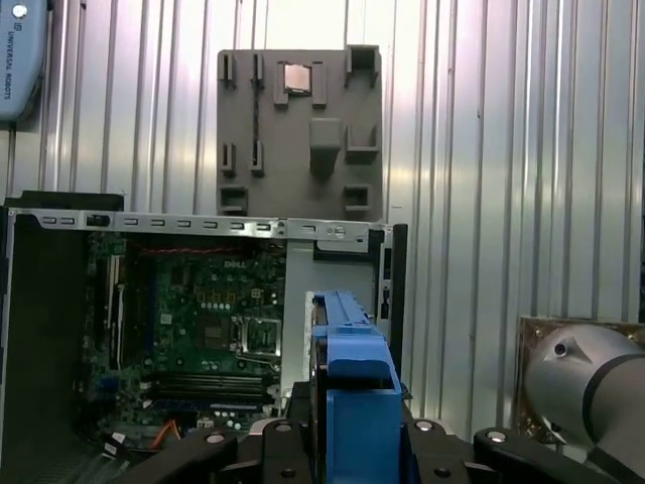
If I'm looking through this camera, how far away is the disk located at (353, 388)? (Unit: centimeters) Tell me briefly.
Approximately 11.6cm.

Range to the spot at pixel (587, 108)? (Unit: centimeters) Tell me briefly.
About 51.7cm.

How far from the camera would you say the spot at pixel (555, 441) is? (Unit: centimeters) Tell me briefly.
49.8cm from the camera.

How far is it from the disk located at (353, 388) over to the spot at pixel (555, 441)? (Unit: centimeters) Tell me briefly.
Straight line: 51.9cm.

